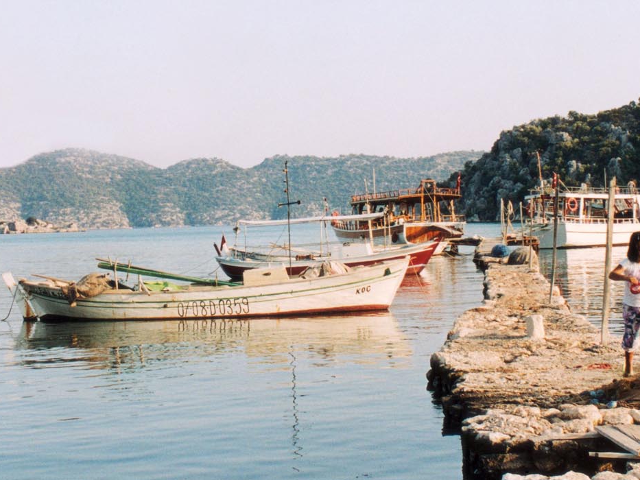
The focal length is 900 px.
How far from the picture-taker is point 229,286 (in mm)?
26286

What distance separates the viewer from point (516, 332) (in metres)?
15.3

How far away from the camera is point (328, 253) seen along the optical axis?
37817mm

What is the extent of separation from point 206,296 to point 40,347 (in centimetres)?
530

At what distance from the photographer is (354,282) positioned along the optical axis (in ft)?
87.2

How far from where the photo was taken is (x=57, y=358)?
20264 millimetres

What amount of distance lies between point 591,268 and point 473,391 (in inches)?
1231

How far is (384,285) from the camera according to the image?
27.1 meters

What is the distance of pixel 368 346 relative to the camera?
19.7 m

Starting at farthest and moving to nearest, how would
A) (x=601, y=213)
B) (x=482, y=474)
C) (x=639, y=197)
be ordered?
(x=601, y=213) → (x=639, y=197) → (x=482, y=474)

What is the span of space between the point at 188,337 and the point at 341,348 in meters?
5.17

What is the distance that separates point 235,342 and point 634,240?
43.3ft

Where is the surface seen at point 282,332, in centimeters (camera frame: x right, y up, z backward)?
(-94, -237, -2302)

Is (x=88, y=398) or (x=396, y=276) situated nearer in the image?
(x=88, y=398)

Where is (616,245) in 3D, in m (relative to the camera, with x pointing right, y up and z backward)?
(19.64, -0.34, -59.32)

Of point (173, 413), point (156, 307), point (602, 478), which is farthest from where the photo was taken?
point (156, 307)

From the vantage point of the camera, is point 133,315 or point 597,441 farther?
point 133,315

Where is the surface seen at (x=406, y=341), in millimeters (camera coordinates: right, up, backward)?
(1963, -2298, -20453)

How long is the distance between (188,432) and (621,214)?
55.4 m

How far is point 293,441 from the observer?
1134cm

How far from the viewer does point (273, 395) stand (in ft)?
47.4

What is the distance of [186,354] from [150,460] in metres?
9.04

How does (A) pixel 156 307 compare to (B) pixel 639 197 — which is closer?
(A) pixel 156 307
